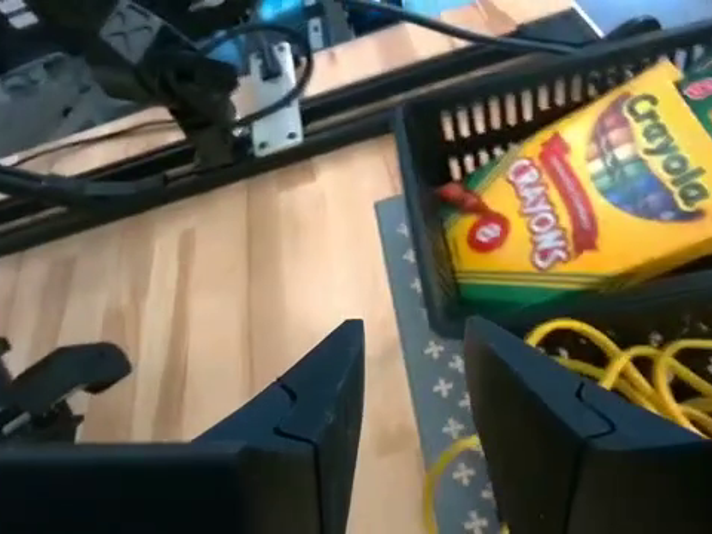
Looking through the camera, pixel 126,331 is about 0.427 m away.
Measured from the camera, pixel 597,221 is 0.161 m away.
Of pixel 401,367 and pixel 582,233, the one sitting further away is pixel 401,367.
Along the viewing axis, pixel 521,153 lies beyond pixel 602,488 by 0.138 m.
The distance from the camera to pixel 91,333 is 0.438 m.
